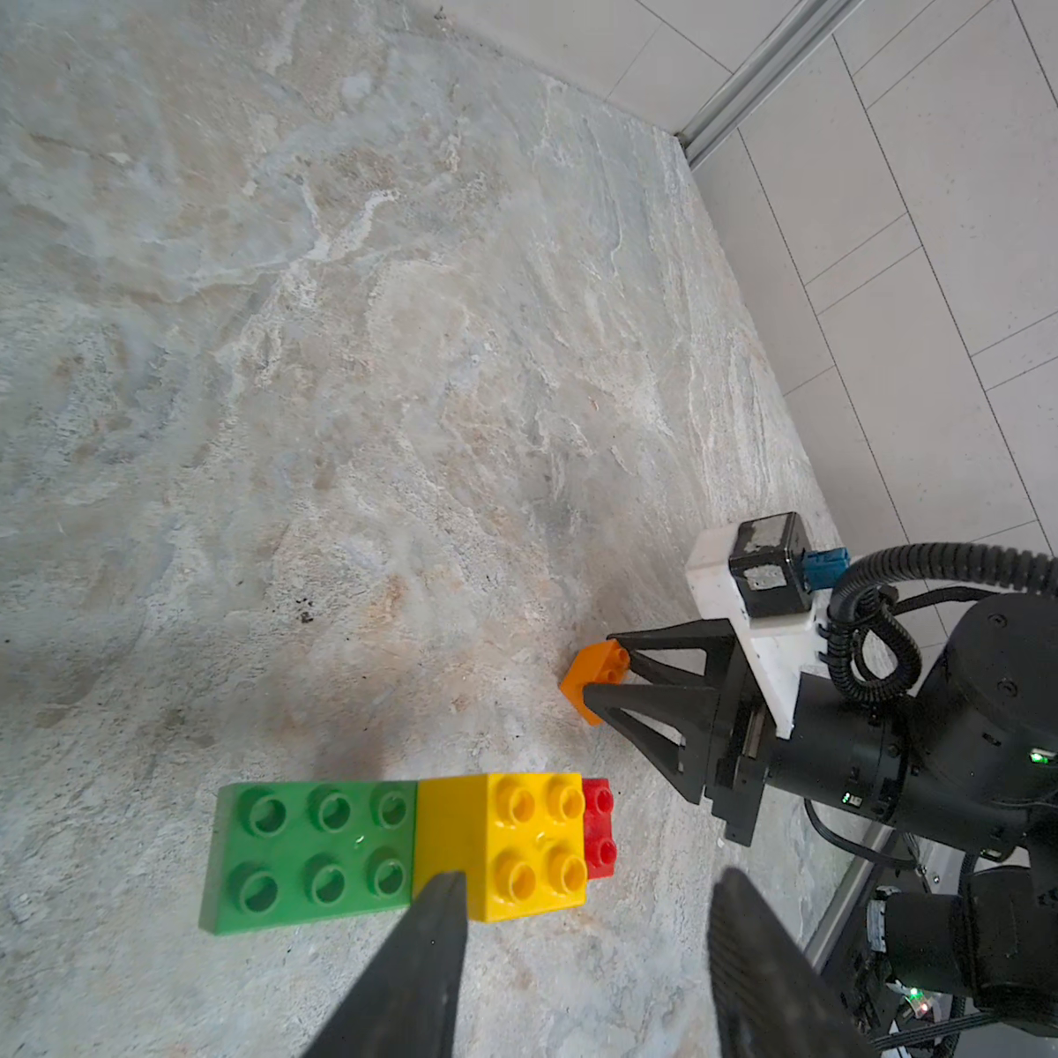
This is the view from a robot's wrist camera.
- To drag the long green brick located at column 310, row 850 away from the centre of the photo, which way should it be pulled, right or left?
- Left
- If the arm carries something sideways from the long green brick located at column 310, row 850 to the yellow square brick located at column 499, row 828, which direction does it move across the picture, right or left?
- Right
